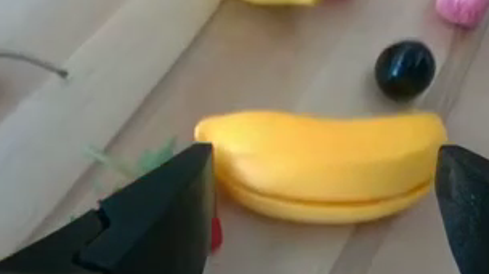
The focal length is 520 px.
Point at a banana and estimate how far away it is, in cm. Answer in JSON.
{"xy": [313, 169], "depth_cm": 17.0}
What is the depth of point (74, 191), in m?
0.19
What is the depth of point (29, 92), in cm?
20.2
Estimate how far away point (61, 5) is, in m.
0.22
